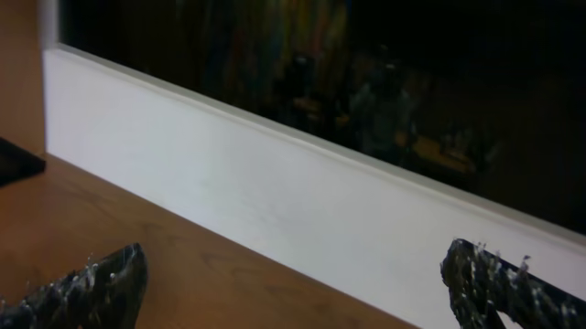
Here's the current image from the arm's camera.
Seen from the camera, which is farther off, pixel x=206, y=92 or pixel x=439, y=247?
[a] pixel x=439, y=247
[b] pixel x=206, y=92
b
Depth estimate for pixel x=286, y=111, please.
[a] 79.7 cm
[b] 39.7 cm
a
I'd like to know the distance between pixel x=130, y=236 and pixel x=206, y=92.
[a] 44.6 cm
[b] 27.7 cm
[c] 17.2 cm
a
